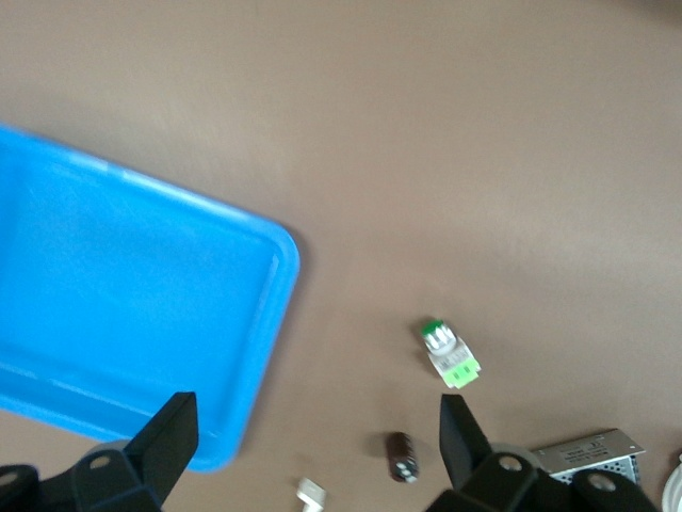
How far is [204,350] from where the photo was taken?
1.375 feet

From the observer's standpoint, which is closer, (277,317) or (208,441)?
(277,317)

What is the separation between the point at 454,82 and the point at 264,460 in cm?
42.5

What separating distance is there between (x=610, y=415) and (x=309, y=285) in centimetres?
34.4

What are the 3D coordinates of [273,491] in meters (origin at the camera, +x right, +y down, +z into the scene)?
(-0.077, 0.249, 0.444)

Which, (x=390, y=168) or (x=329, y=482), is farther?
(x=329, y=482)

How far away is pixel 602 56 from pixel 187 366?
49.9 centimetres

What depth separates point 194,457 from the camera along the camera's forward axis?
0.412 metres

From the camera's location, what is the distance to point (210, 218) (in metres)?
0.397

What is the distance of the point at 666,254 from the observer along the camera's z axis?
1.325 feet

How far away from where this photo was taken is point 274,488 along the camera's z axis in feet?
1.455

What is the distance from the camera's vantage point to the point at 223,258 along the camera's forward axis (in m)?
0.405

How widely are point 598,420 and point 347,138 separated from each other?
390 mm

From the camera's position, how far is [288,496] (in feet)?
1.460

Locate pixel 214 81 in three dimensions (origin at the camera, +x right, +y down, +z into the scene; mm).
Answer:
(-120, -165, 379)

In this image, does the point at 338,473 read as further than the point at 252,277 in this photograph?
Yes

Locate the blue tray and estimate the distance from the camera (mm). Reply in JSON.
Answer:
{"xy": [128, 299], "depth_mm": 411}

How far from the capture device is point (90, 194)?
0.396 meters
